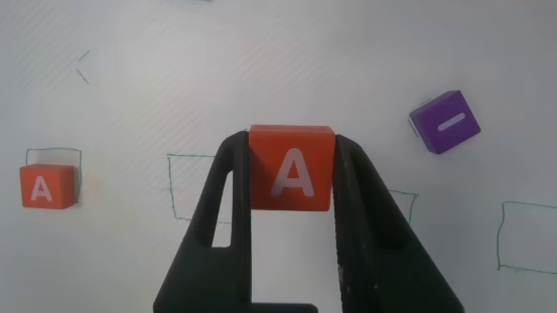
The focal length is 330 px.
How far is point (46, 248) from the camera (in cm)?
25.0
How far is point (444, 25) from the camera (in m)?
0.21
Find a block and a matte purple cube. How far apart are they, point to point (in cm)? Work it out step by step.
Block: at (46, 179), depth ≈ 22.5 cm
Matte purple cube: at (444, 121), depth ≈ 20.0 cm
Difference in the image plane ≈ 26.5 cm
Depth difference = 22.5 − 20.0 = 2.5 cm
Distance = √(difference in the image plane² + depth difference²) = √(26.5² + 2.5²) = 26.6 cm
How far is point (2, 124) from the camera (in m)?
0.24
